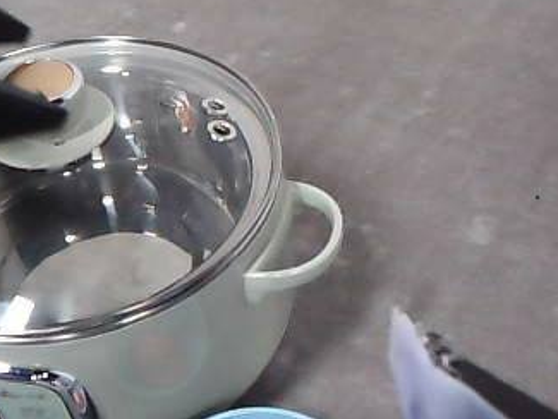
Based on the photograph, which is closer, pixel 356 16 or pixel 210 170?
pixel 210 170

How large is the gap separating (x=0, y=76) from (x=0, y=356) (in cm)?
14.9

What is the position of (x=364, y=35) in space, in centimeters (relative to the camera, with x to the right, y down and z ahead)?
(8.0, -16.4, 74.0)

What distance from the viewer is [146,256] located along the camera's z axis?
0.53 meters

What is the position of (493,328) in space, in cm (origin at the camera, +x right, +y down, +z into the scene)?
(13.3, 7.5, 50.7)

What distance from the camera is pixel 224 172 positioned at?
1.561ft

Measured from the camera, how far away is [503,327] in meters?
0.51

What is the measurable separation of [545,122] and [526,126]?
0.01 metres

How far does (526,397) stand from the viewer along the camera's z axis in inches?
4.35

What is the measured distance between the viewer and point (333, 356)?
0.49 m

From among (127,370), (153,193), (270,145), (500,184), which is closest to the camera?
(127,370)

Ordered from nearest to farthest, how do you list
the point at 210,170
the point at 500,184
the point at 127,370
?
the point at 127,370
the point at 210,170
the point at 500,184

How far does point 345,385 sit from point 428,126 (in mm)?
255

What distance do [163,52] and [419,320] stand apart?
23.6 cm

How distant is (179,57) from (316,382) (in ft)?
0.71

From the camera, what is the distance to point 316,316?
0.51 metres

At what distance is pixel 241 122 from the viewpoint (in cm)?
44.6

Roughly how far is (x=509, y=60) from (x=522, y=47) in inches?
1.00

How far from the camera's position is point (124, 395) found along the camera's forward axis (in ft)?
1.23

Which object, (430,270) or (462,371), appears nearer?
(462,371)

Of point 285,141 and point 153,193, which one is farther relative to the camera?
point 285,141

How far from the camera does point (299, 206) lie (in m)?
0.43

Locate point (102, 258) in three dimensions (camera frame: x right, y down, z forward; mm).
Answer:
(-123, 34, 531)
